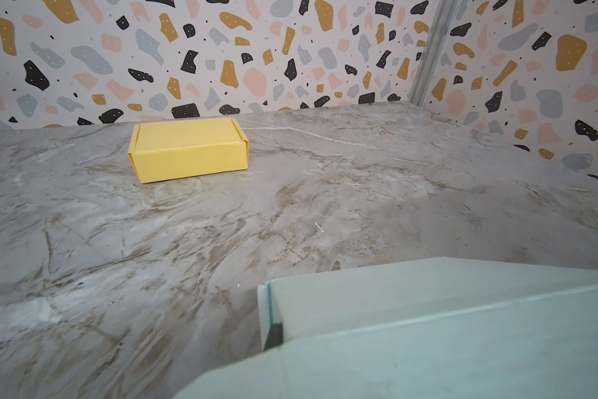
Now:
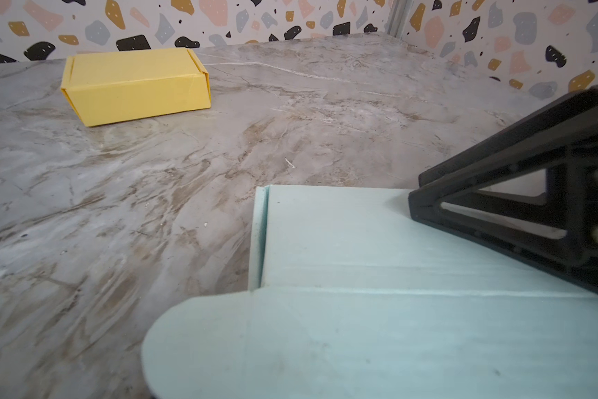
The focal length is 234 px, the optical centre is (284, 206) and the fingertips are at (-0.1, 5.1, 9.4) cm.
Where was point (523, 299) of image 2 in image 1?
out of view
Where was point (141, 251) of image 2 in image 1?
[178, 309]
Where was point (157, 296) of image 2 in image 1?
[190, 359]
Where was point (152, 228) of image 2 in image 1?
[190, 285]
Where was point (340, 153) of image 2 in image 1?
[368, 220]
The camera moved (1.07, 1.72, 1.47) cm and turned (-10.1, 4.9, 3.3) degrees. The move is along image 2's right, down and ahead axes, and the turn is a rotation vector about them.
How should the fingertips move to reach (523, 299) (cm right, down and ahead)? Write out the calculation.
In image 1: out of view, so can't triangulate
Depth by eye ≈ 9.5 cm
Right of the camera ≈ 9.8 cm
Down from the camera ≈ 3.5 cm
Offset = (right, down, depth) - fingertips = (9.8, 3.5, 9.5) - (-0.1, 5.1, 9.4) = (9.9, -1.6, 0.1) cm
If I closed now, would that point be between the fingertips? no
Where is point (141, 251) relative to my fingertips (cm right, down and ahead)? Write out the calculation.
In image 1: (178, 309)
Lens distortion: small
With the camera's turn undone = (178, 309) rotated by (10.1, -4.9, -3.3) degrees = (165, 272)
Shift in x = 165 - 141 = 24 px
Pixels from centre = 165 - 284 = -119 px
Depth = (focal length * move right - pixels from centre * move ahead) / shift = (234 * 1.07 - (-119) * 1.47) / 24 = (250.38 - (-174.93)) / 24 = 425.31 / 24 = 17.7 cm
Right of the camera ≈ -10.8 cm
Down from the camera ≈ 3.2 cm
Offset = (right, down, depth) - fingertips = (-10.8, 3.2, 17.7) - (-0.1, 5.1, 9.4) = (-10.7, -1.9, 8.3) cm
If I closed now, would that point be between the fingertips? no
